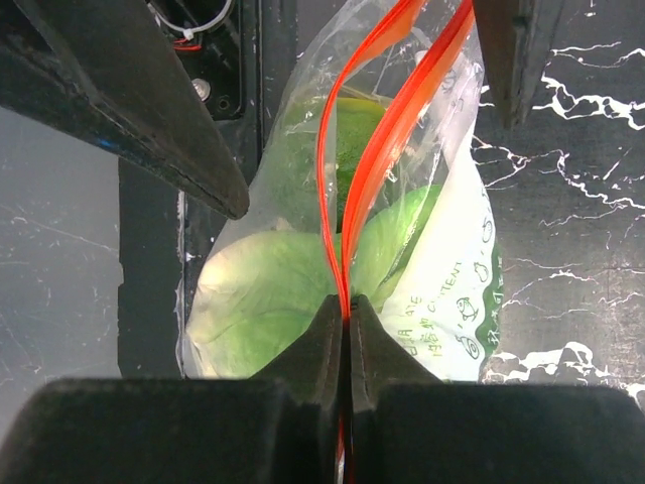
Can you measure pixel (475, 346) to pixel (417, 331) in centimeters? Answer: 3.1 cm.
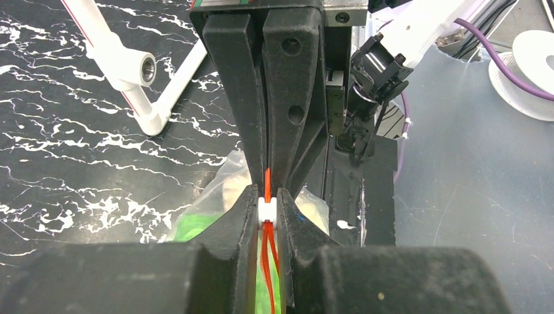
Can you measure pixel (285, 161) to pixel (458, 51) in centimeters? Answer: 72.2 cm.
